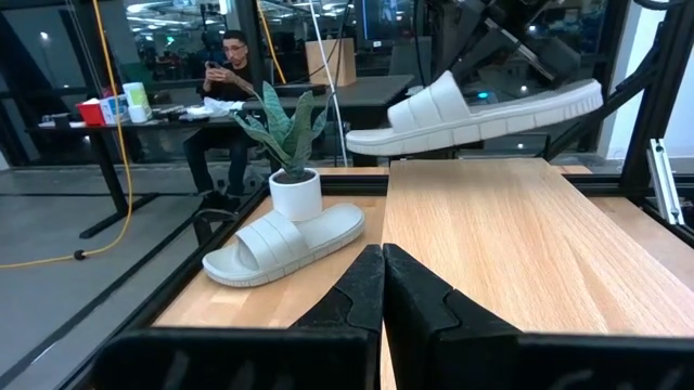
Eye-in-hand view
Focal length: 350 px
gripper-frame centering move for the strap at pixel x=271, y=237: left: 12.4 cm / down: 16.9 cm
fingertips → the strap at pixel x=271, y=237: 41.2 cm
